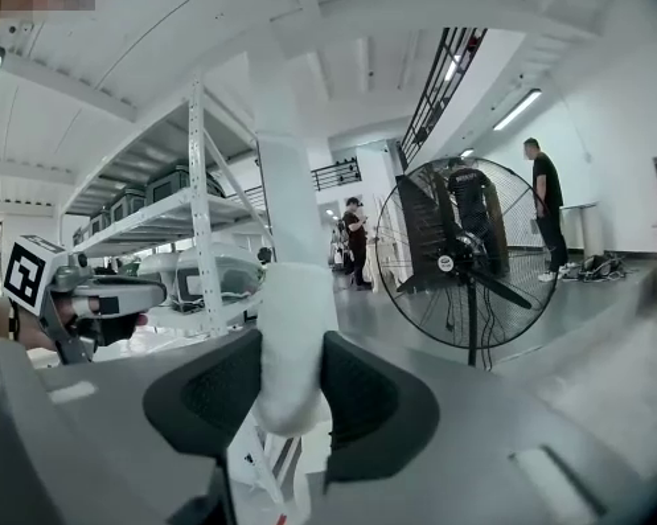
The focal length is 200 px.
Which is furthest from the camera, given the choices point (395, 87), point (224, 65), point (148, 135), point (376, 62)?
point (395, 87)

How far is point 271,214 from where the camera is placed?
93.7cm

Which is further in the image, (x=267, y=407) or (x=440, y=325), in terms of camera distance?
(x=440, y=325)

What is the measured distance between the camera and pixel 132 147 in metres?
0.600

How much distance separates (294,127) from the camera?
0.879m

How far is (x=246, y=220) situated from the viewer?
110.5 cm

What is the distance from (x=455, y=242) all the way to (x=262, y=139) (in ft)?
3.379

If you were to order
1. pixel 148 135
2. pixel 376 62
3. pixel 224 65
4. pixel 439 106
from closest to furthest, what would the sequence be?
pixel 148 135 → pixel 224 65 → pixel 439 106 → pixel 376 62

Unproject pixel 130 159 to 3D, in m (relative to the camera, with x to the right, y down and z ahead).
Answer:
(-1.073, -0.541, 0.676)

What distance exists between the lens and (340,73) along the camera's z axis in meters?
4.022

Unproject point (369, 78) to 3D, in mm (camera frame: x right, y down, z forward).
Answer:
(1374, -5158, 4328)

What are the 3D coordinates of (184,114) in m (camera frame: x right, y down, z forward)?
(-0.586, -0.609, 0.556)

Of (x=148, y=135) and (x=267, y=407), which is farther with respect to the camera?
(x=148, y=135)

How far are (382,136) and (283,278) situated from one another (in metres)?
7.148

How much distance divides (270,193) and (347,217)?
2520 mm

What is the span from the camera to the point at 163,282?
0.721 metres

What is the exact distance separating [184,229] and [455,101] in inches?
147.97

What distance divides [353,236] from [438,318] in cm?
253.3

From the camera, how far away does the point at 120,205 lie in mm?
660

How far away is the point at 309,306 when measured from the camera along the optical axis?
9.7 cm

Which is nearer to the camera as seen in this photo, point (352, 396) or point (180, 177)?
point (352, 396)

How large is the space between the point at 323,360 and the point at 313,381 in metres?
0.012

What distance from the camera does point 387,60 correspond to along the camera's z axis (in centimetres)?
361.8
